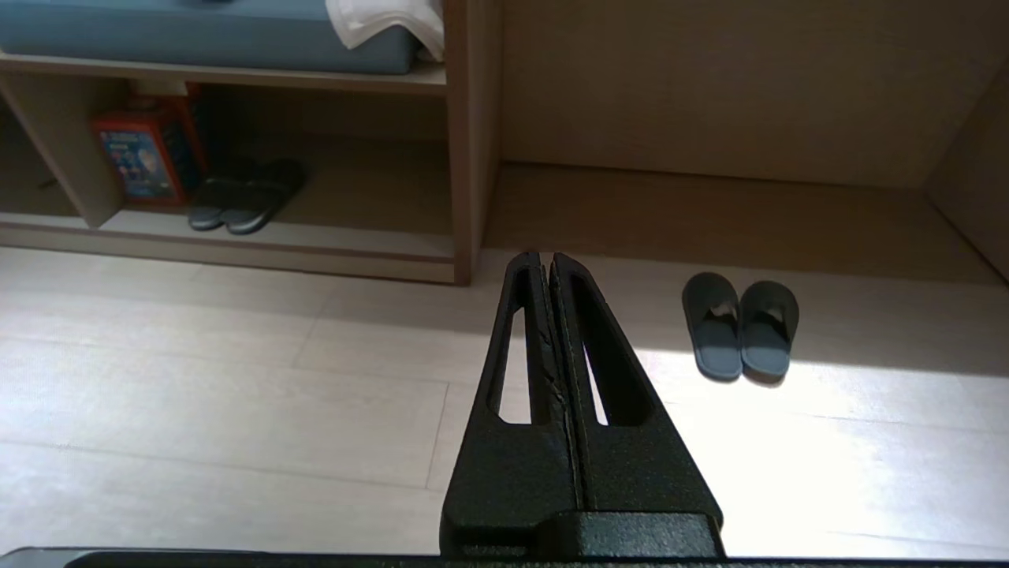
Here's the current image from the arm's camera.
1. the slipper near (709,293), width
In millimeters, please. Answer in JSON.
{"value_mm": 92}
